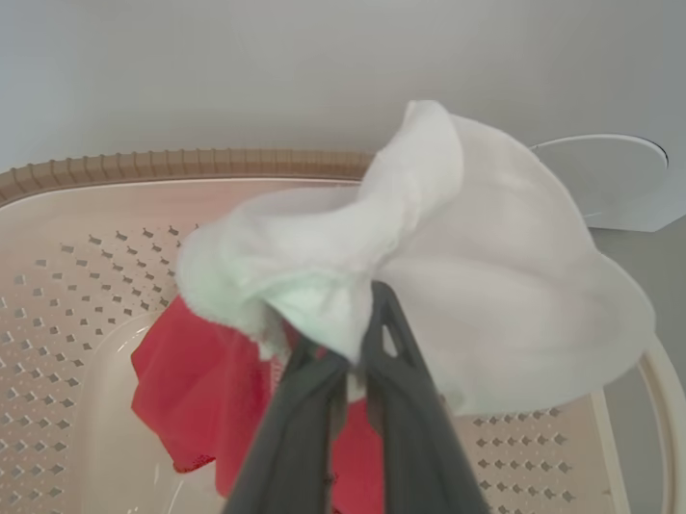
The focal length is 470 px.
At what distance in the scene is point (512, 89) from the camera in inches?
9.26

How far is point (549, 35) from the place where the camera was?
0.202 metres

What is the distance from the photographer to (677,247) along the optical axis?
0.413 metres

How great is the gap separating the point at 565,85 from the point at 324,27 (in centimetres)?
12.4

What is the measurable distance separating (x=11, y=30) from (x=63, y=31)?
0.077 feet

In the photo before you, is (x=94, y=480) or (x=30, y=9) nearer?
(x=30, y=9)

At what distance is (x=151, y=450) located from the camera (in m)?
0.284

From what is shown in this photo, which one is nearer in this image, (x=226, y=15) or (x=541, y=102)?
(x=226, y=15)

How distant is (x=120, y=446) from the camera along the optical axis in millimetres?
281

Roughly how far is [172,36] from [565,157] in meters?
0.235

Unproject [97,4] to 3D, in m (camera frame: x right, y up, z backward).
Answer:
(-0.102, 0.105, -0.194)

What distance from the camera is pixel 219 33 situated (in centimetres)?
20.8

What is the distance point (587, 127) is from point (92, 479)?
349 millimetres

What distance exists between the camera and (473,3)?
0.617 ft

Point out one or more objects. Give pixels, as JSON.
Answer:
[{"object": "red garment", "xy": [200, 394]}, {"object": "white cloth", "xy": [470, 269]}, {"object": "basket", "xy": [27, 173]}]

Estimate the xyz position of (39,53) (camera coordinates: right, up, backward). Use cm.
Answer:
(-14.3, 9.6, -22.1)

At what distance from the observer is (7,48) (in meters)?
0.219

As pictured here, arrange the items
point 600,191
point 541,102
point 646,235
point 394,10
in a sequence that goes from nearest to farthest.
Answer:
point 394,10 < point 541,102 < point 600,191 < point 646,235
